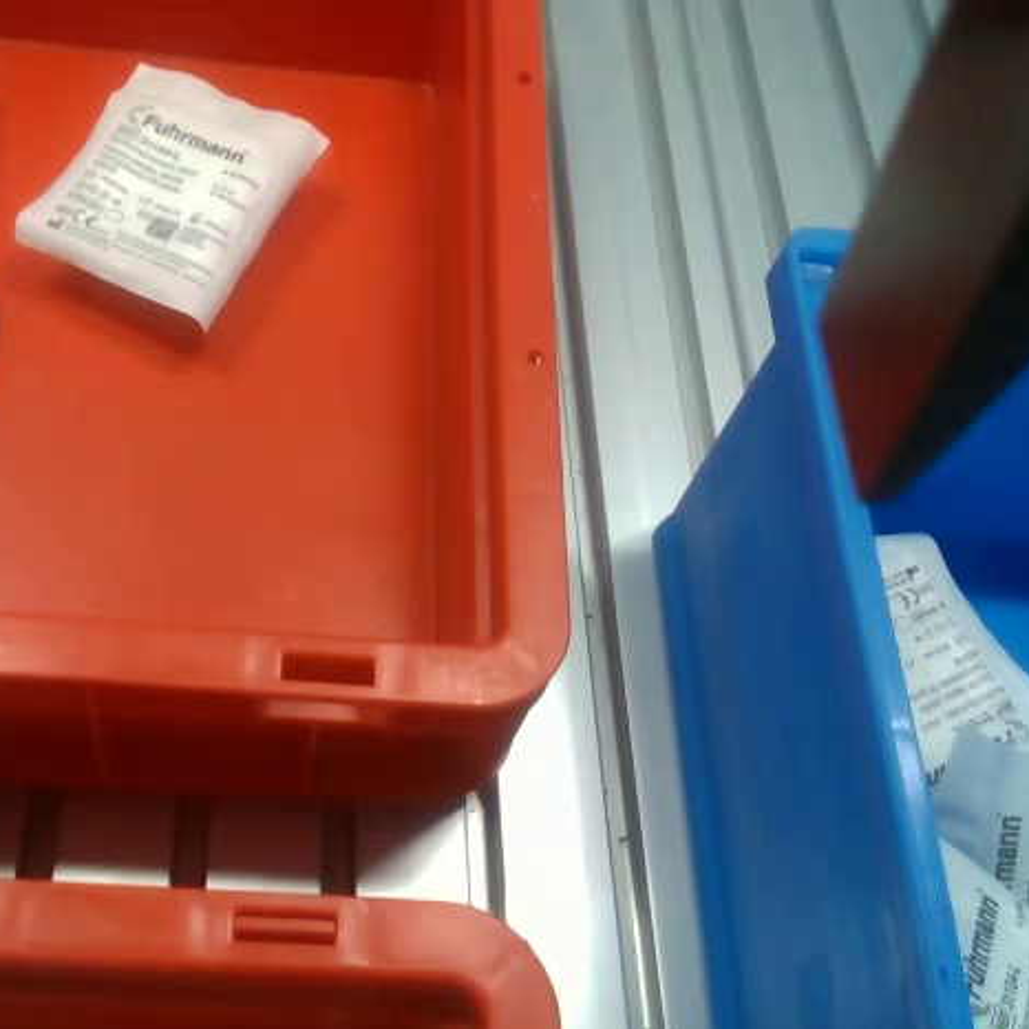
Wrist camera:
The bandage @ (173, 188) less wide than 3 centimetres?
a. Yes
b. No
b.
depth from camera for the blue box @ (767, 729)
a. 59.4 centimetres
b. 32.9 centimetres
b.
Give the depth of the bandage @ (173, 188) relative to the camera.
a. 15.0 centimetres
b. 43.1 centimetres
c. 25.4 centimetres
b.
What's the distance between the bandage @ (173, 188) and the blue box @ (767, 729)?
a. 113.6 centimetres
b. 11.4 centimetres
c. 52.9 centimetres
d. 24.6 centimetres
d.
